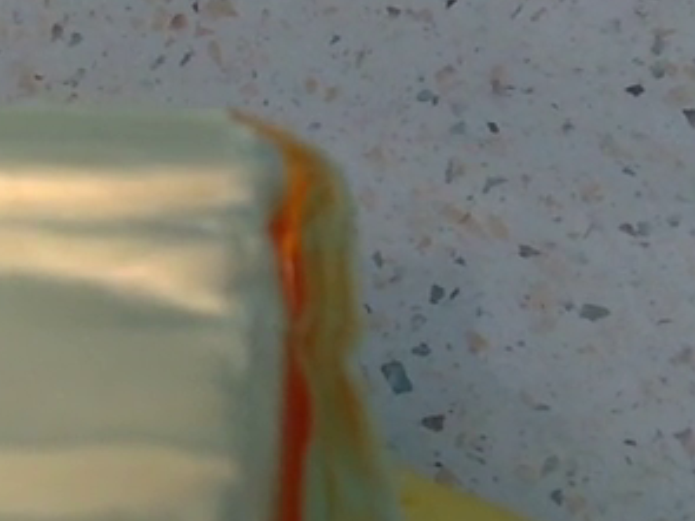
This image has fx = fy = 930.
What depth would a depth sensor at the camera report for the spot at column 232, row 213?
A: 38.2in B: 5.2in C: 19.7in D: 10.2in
B
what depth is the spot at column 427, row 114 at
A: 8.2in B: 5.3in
B
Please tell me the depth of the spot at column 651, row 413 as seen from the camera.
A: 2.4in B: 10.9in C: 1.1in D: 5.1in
D
